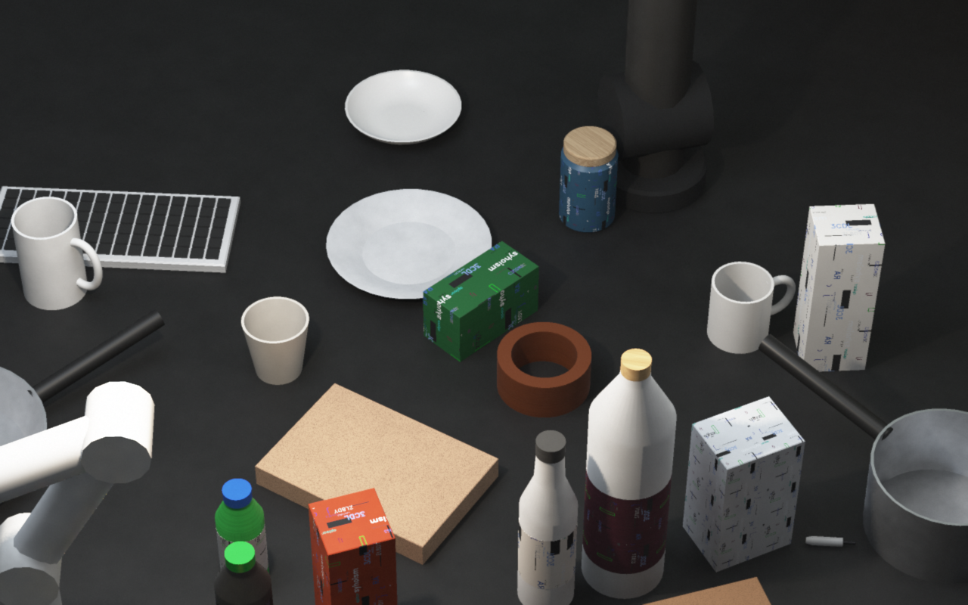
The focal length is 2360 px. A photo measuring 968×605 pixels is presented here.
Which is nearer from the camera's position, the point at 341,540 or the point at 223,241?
the point at 341,540

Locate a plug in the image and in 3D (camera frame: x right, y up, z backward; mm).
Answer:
(827, 541), at (370, -258, -2539)

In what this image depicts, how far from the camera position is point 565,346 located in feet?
8.932

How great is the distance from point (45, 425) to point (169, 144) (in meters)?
0.556

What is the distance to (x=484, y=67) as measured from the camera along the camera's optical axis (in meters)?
3.163

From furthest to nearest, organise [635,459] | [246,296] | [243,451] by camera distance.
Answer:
[246,296]
[243,451]
[635,459]

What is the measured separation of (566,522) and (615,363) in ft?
1.317

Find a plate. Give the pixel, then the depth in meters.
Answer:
[404,241], 2.899 meters

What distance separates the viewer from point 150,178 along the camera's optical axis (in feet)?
9.816

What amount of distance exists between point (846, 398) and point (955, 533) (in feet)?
0.657

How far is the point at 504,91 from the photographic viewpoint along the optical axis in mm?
3125

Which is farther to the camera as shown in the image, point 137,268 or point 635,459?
point 137,268

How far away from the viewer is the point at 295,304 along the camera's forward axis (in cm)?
271.0

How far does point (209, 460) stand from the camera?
103.67 inches

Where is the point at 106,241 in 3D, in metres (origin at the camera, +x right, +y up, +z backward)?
(-0.461, 0.074, -2.877)

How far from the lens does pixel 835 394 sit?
256.6 cm

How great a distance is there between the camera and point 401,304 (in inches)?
111.10

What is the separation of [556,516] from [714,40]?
103.9 cm

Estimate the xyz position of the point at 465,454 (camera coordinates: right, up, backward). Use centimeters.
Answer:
(-2.0, -16.8, -260.1)
